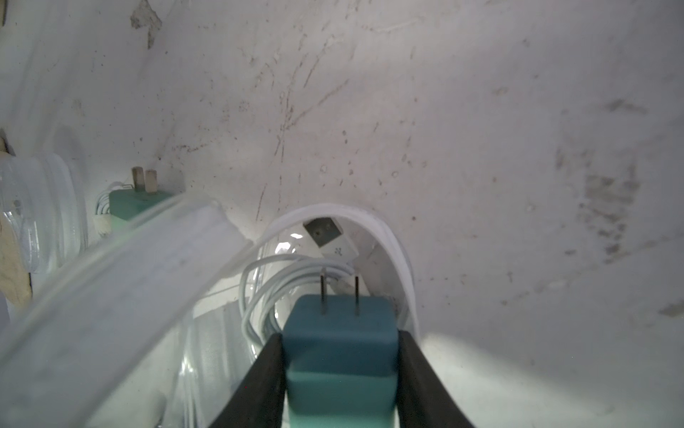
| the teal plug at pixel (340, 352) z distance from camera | 8 centimetres |
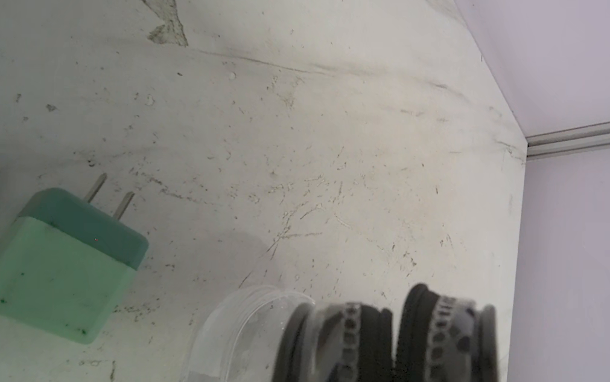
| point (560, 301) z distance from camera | 58 centimetres |
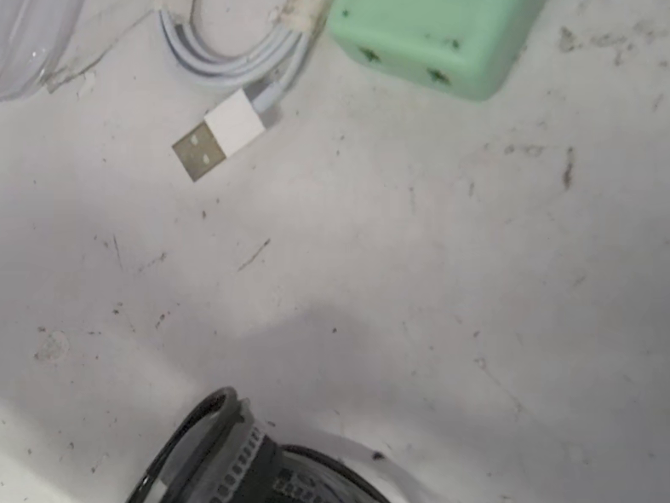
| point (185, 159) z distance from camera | 17 centimetres |
